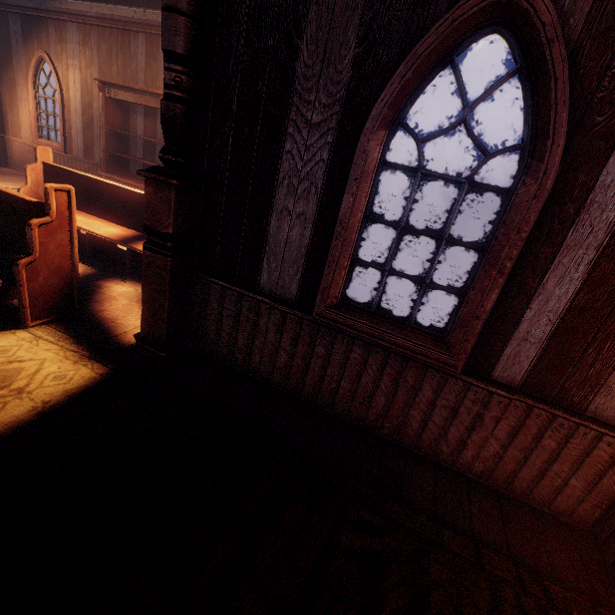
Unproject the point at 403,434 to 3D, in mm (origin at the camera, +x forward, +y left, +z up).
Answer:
(2713, -820, -1080)

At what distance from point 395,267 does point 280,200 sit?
435 inches

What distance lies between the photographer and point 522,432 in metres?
2.34

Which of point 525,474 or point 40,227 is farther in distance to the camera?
point 40,227

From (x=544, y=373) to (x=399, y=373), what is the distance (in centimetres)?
98

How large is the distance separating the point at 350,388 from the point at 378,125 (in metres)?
2.02

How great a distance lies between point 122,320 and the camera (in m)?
3.52

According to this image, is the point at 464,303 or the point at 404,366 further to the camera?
the point at 404,366

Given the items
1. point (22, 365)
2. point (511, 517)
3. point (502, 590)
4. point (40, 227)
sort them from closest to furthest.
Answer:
1. point (502, 590)
2. point (511, 517)
3. point (22, 365)
4. point (40, 227)

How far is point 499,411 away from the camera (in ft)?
7.74

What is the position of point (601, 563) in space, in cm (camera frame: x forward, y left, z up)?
(216, -200, -174)

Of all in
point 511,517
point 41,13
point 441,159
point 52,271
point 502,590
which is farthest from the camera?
point 441,159

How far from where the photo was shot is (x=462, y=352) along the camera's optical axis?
2.29 m

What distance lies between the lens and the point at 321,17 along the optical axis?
208 cm

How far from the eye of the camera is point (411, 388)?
257 cm

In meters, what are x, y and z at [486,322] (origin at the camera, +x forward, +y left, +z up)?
(2.25, -1.27, -0.11)

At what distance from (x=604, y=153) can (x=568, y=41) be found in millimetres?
623

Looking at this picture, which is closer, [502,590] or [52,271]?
[502,590]

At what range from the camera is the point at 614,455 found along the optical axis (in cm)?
216

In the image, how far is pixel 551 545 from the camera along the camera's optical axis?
7.23 ft

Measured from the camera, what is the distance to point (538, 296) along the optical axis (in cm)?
209

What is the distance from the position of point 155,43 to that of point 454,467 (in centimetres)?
918

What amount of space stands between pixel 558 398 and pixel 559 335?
0.47 m
